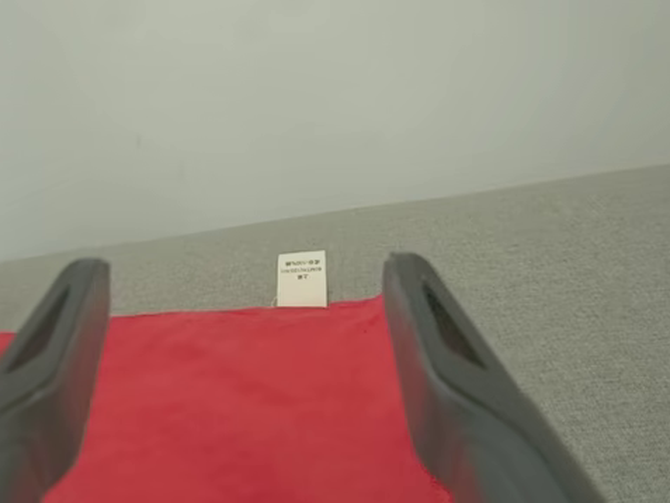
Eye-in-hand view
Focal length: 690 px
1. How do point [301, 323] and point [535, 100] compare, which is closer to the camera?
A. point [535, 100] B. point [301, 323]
B.
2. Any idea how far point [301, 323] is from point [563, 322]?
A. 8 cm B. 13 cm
B.
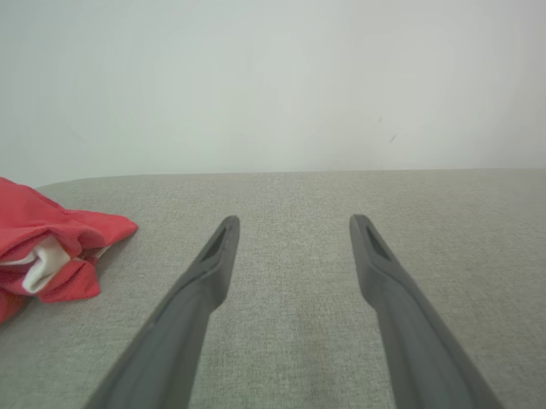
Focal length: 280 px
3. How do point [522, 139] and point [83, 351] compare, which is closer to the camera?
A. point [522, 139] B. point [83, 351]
B.
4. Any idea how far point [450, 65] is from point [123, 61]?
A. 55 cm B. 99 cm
A.
